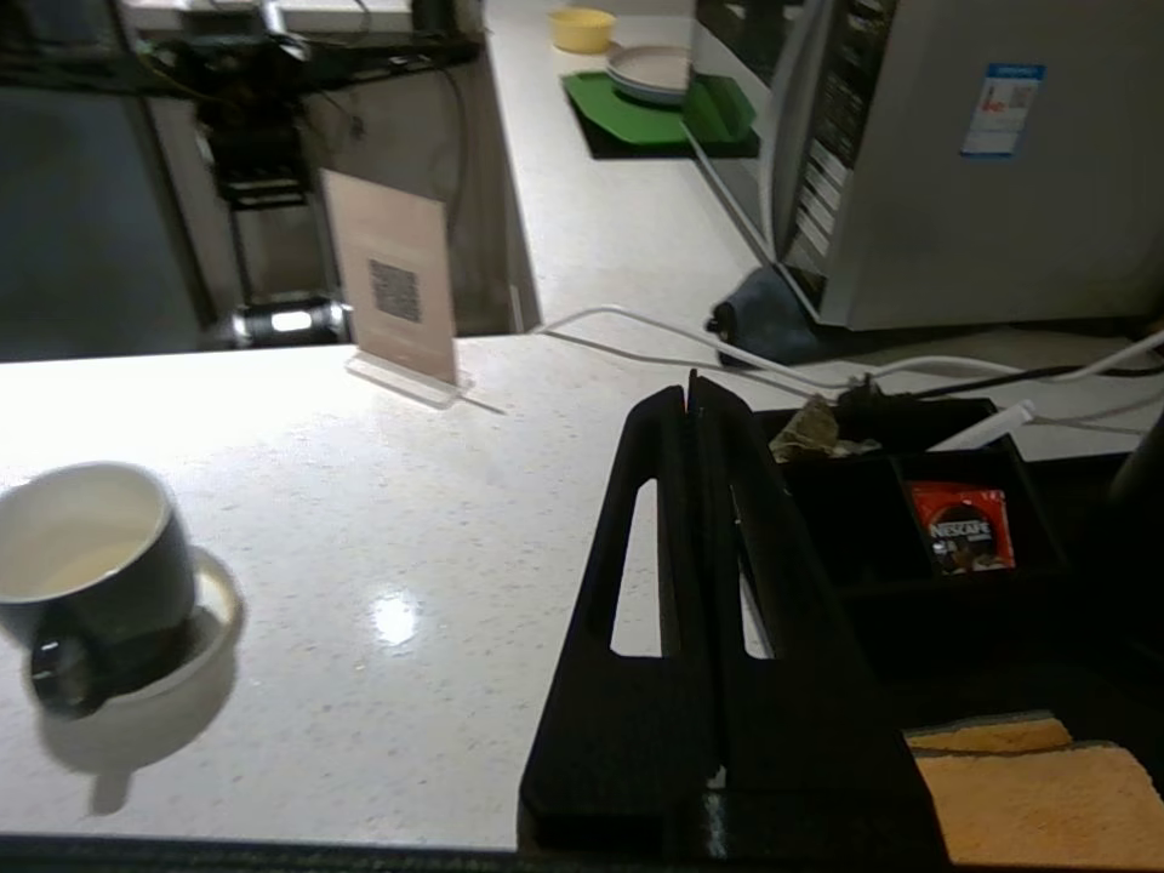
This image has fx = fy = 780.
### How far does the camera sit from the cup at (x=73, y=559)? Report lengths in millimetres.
368

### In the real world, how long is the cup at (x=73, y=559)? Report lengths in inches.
4.6

